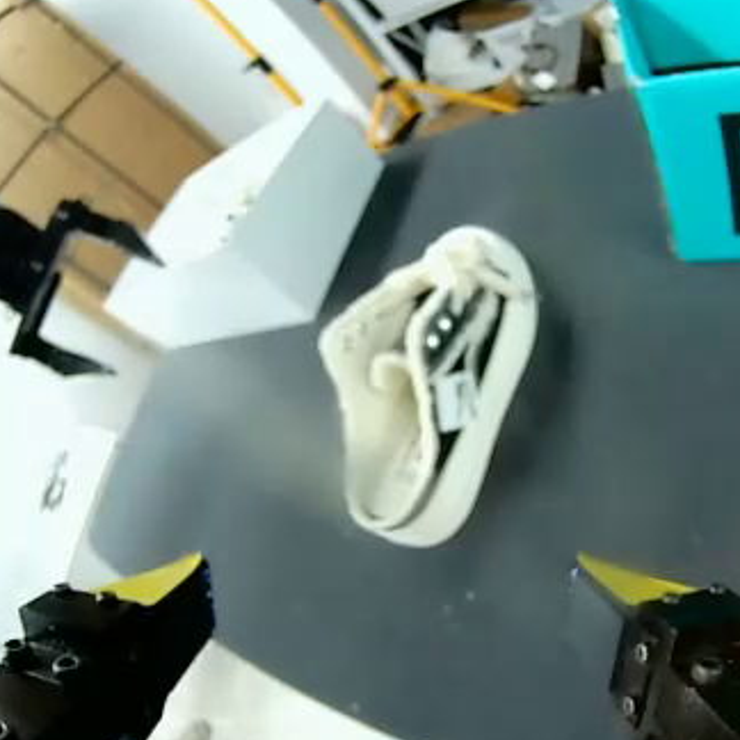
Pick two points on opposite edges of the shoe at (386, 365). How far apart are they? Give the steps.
Actual span ≈ 13.7 cm
Endpoints: (318, 340), (506, 410)
Span in the image = √((506 - 318)² + (410 - 340)²) = 201 px
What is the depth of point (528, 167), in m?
0.469
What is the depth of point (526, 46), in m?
1.473
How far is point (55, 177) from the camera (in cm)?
112.8
